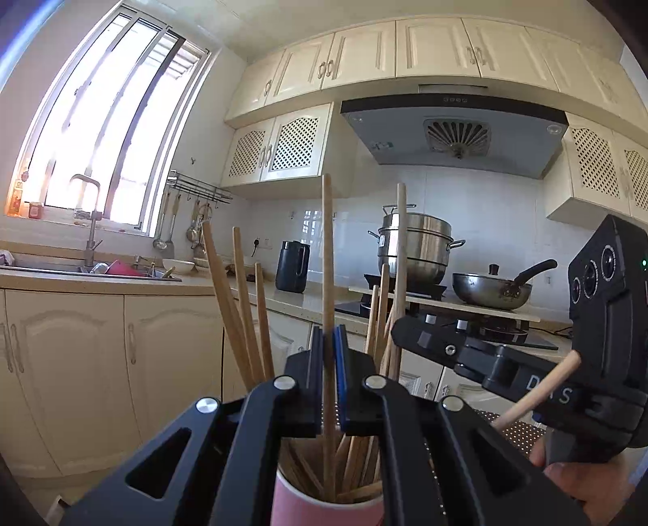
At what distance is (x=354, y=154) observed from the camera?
1.293 meters

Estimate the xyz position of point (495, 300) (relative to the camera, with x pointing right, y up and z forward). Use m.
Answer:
(0.511, -0.088, 0.621)

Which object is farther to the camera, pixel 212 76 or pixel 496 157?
pixel 212 76

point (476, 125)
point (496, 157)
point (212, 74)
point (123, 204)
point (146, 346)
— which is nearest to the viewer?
point (146, 346)

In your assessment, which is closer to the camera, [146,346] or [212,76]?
[146,346]

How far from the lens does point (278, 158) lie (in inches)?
46.85

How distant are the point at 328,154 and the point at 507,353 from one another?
1156 millimetres

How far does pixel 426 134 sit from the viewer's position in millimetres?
867

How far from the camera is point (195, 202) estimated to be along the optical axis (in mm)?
1271

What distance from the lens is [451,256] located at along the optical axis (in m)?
1.056

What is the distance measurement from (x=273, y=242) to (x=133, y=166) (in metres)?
1.004

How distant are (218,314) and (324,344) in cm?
87.9

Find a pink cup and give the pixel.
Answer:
[308, 506]

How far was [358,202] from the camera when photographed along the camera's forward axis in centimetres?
130.3

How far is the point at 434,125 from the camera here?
0.793 metres

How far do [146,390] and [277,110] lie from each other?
4.770 feet

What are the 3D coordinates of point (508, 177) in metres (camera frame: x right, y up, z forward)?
(0.890, 0.452, 0.912)

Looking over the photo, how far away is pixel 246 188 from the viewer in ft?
4.467
